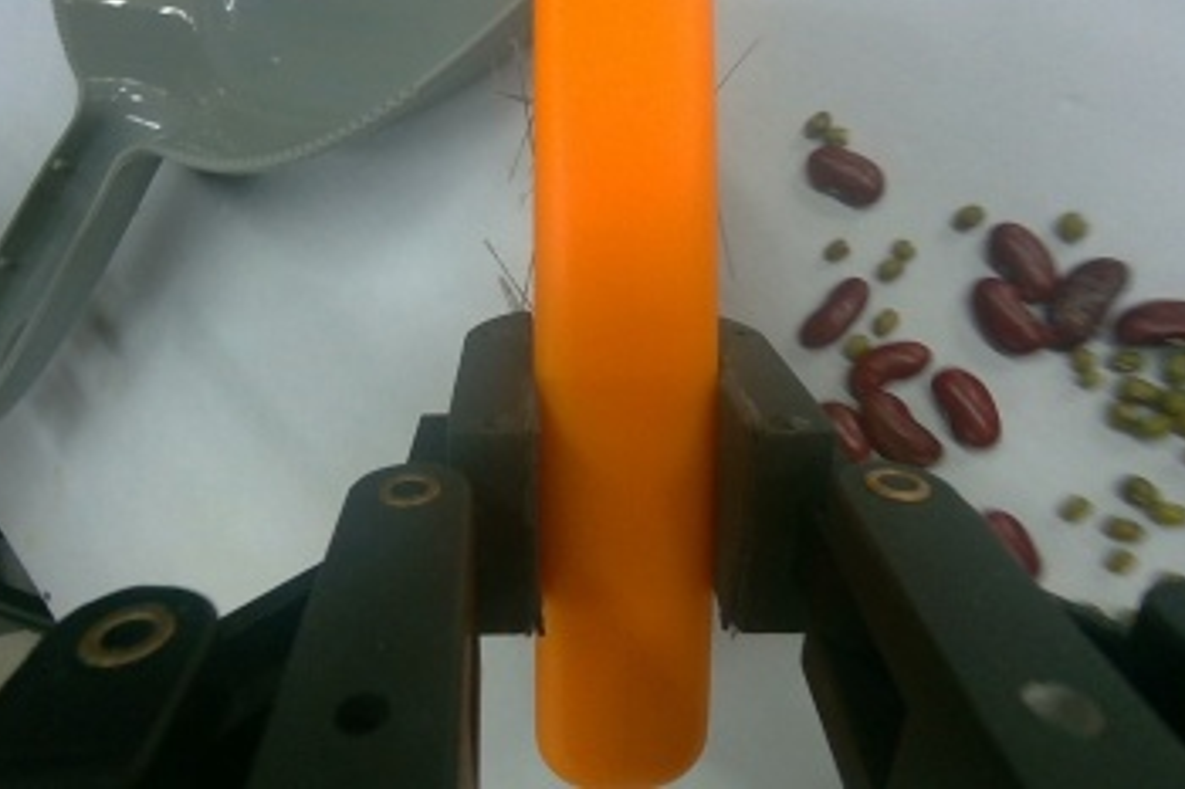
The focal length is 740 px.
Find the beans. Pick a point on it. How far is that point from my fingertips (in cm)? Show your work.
Where the fingertips would meet: pixel (612, 425), depth: about 11.2 cm
Beans: pixel (1007, 316), depth: about 13.4 cm
Forward = object depth - fingertip depth = 13.4 - 11.2 = 2.2 cm
Right of the fingertips: about 7.4 cm
Down from the fingertips: about -1.9 cm
Distance = sqrt(forward^2 + right^2 + down^2) = sqrt(2.2^2 + 7.4^2 + (-1.9)^2) = 8.0 cm
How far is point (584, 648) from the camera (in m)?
0.078
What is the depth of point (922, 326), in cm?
14.1
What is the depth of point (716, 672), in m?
0.153
